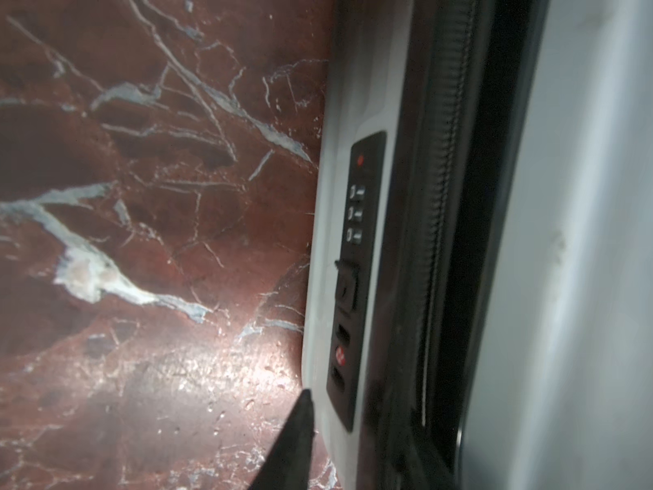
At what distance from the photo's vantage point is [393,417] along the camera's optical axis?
73 millimetres

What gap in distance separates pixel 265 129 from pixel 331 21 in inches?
3.03

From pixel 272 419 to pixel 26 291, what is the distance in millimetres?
141

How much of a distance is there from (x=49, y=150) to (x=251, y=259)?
9.6cm

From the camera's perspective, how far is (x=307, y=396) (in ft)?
0.29

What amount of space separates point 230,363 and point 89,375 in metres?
0.06

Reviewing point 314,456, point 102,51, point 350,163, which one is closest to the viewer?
point 350,163

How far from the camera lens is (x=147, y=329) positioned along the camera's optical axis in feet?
0.50

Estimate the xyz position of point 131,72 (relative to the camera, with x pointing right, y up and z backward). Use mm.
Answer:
(-90, 76, -137)

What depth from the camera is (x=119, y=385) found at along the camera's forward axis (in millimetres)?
150

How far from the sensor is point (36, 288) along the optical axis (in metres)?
0.13

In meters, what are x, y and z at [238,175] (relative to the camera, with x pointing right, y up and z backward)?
(-0.049, 0.037, -0.159)

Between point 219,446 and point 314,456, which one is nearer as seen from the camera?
point 219,446

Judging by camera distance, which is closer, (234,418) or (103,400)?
(103,400)

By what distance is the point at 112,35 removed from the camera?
132 millimetres

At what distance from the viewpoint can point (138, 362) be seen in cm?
15.2

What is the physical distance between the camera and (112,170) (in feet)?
0.45
